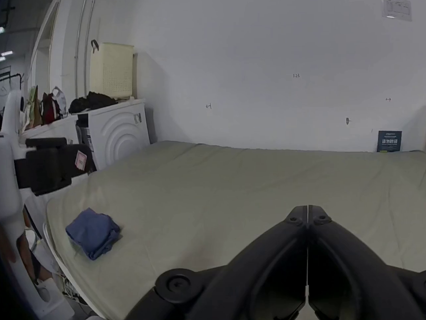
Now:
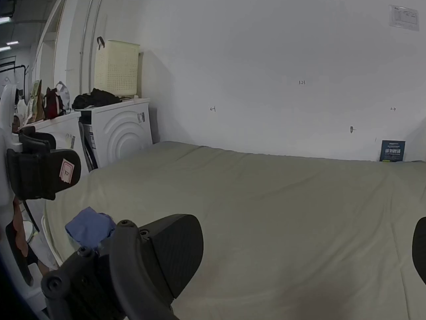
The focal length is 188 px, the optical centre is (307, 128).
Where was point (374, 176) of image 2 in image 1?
[371, 166]
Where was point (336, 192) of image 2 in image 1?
[334, 183]
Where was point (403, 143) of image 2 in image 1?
[399, 133]
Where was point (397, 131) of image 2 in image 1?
[392, 121]
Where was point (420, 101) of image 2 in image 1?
[415, 91]
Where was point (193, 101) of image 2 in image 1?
[188, 100]
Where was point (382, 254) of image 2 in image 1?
[381, 242]
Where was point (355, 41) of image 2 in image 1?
[348, 33]
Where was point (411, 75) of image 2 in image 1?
[406, 66]
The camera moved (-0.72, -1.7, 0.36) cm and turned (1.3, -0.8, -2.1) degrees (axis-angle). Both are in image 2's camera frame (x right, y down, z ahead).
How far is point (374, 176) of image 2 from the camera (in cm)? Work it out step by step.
In image 1: (371, 166)
Lens distortion: small
Corrected for the turn = (371, 166) rotated by (-1.3, 0.8, 2.1) degrees = (373, 173)
Parallax in y = 173 - 176 = -3 px, too small to triangulate
Depth ≈ 91.3 cm
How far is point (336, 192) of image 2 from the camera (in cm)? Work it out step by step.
In image 1: (334, 183)
Lens distortion: small
Corrected for the turn = (334, 183) rotated by (-1.3, 0.8, 2.1) degrees = (335, 189)
Parallax in y = 189 - 192 = -3 px, too small to triangulate
Depth ≈ 76.3 cm
